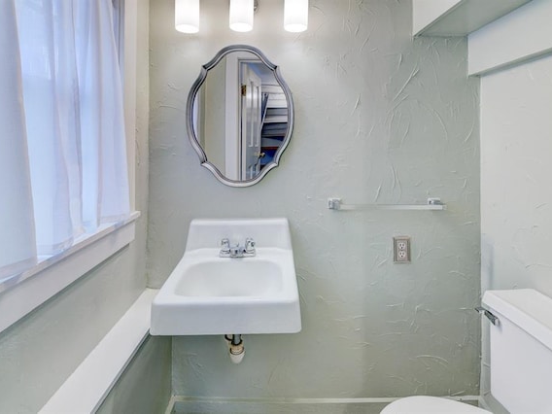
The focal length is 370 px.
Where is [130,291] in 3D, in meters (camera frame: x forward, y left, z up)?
(1.43, 0.57, -0.33)

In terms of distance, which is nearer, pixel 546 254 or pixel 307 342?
pixel 546 254

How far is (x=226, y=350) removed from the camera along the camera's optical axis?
5.41 ft

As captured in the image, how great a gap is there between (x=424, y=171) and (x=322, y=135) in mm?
475

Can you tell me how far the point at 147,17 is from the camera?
1.54 meters

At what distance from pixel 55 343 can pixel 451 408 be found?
1220mm

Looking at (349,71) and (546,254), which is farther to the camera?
(349,71)

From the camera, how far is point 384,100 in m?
1.57

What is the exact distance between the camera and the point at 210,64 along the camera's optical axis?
1.54 metres

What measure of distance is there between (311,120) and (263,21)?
1.53 feet

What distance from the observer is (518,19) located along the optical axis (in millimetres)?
1287

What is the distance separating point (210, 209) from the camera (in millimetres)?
1599

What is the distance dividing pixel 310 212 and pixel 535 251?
2.77 ft

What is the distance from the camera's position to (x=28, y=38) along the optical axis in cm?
74

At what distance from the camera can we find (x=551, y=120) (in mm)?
1218

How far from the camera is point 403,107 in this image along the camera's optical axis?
158cm

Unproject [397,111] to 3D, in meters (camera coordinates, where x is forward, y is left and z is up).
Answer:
(1.58, -0.53, 0.41)

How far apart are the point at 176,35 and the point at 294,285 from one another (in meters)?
1.16

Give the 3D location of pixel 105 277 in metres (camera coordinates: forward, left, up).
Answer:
(1.20, 0.56, -0.23)

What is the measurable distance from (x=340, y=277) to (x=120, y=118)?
3.54ft
